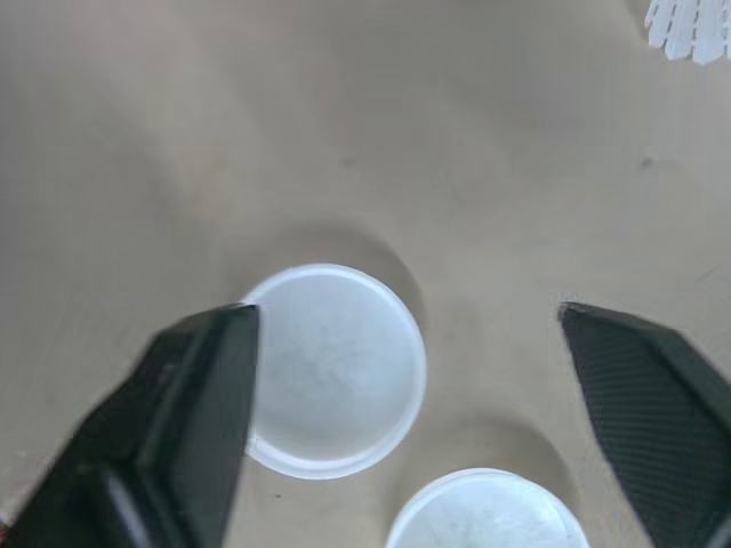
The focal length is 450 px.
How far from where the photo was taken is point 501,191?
149 millimetres

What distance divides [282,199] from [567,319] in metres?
0.094

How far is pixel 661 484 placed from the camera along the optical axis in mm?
69

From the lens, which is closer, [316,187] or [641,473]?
[641,473]

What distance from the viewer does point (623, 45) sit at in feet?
0.515

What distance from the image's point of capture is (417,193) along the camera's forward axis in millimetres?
149

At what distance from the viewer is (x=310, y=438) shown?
13.5 cm

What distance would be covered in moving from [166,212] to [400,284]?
0.264 feet

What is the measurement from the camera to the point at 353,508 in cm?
13.2

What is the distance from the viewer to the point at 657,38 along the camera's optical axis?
0.154 m

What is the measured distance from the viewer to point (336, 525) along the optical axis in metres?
0.131

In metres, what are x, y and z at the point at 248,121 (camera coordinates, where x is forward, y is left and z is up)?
(0.150, 0.040, 0.052)

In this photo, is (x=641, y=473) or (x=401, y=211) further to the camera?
(x=401, y=211)

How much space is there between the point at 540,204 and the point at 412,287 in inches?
2.02

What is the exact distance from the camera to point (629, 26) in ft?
0.516

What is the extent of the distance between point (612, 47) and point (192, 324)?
0.552 ft

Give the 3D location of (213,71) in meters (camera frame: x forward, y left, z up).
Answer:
(0.152, 0.053, 0.070)

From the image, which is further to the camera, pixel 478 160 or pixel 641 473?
pixel 478 160

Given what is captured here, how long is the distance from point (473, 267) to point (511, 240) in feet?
0.052

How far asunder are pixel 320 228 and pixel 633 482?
0.107 meters

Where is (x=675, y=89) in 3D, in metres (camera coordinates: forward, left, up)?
(0.155, -0.109, 0.066)
